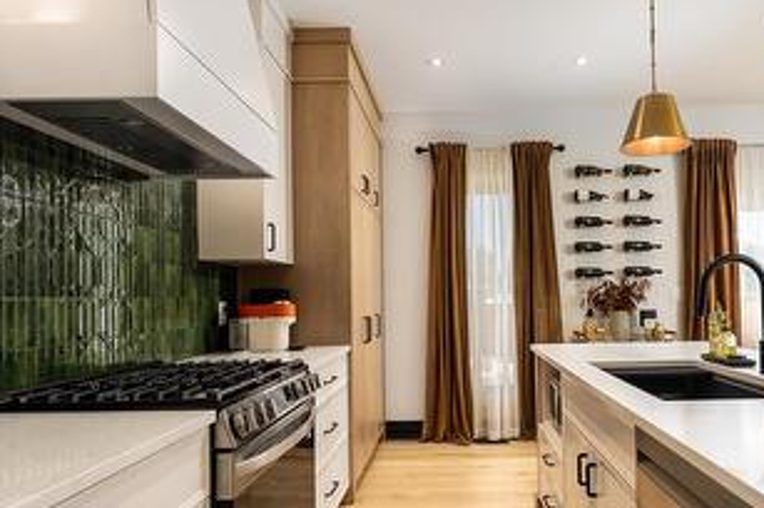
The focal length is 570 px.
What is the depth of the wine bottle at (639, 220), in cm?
482.4
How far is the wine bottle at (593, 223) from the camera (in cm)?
481.4
